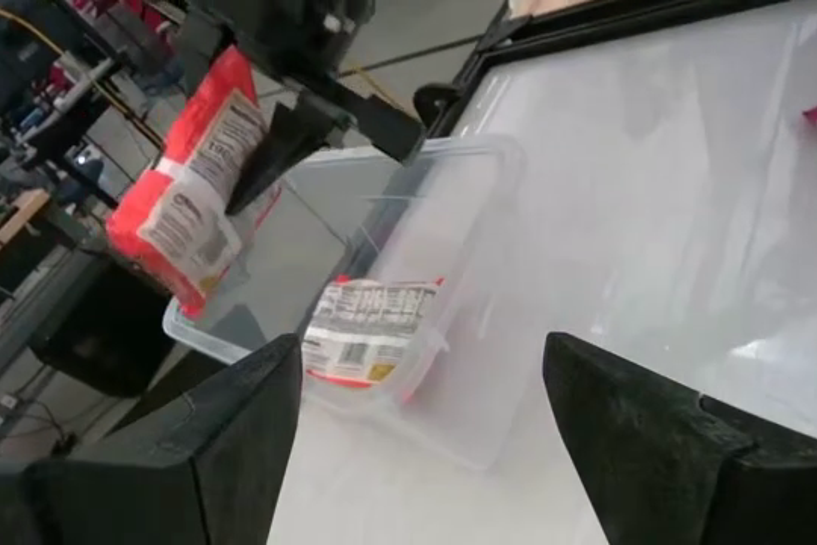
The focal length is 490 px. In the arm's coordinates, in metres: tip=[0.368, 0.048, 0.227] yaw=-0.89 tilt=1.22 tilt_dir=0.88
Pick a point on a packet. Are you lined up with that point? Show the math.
Packet: pixel (189, 180)
Spot straight below the gripper: below the picture
Offset right in the picture ≈ -0.113 m
Offset up in the picture ≈ 0.144 m
Picture right, in the arm's axes = (cos(yaw), sin(yaw)) = (cos(-0.89), sin(-0.89)) = (0.629, -0.777)
Picture up, in the arm's axes = (-sin(yaw), cos(yaw)) = (0.777, 0.629)
Move = offset right * picture right + offset up * picture up = -0.113 * (0.629, -0.777) + 0.144 * (0.777, 0.629) = (0.041, 0.178) m
Target = tip + move = (0.368, 0.048) + (0.041, 0.178) = (0.409, 0.226) m
Distance to move = sqrt(0.041^2 + 0.178^2) = 0.183 m
Lined up (within 0.02 m)? 0.183 >= 0.02, so no
